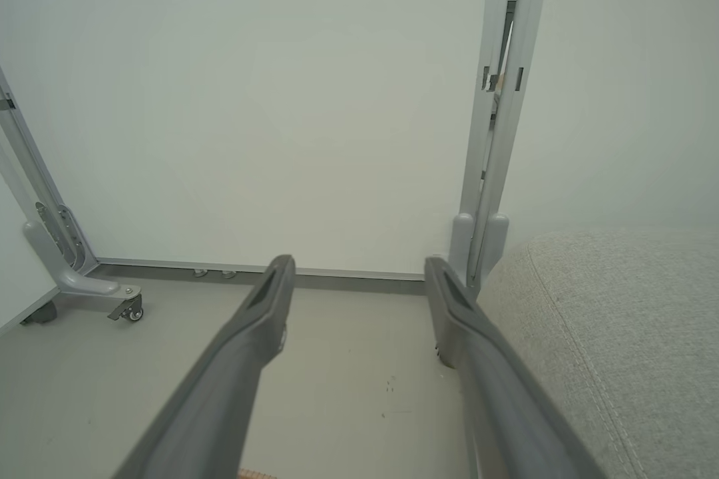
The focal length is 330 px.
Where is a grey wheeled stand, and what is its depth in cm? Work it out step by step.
Location: (73, 283)
Edge pixels: (29, 243), (142, 316)
Size in the image = √((142 − 29)² + (316 − 243)²) = 135 px
True size ≈ 28.9 cm
Distance = focal length × true size ÷ size in the image = 330 × 28.9 ÷ 135 = 70.6 cm
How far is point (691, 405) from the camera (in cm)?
19.0
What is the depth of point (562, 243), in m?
0.366
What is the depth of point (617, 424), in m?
0.203
